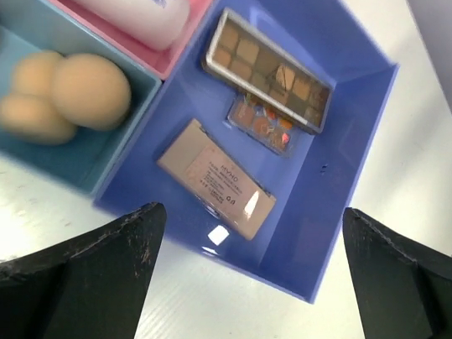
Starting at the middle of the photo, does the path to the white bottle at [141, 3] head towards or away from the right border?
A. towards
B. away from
B
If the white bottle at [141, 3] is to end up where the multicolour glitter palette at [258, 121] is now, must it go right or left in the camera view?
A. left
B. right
B
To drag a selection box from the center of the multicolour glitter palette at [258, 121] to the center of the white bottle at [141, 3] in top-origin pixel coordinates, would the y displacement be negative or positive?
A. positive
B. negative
B
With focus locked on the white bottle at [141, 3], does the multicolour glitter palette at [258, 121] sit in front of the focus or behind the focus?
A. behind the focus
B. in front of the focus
A
